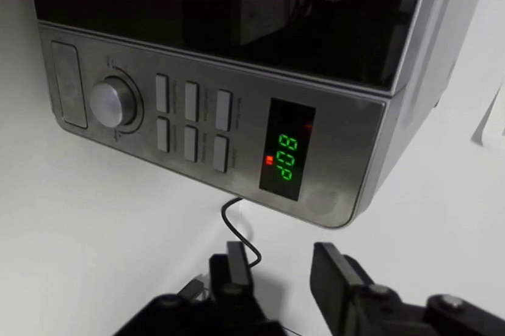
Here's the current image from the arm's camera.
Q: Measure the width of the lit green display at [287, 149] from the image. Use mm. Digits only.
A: 23
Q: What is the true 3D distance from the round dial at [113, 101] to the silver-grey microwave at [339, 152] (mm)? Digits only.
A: 141
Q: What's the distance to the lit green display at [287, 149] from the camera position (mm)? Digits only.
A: 231
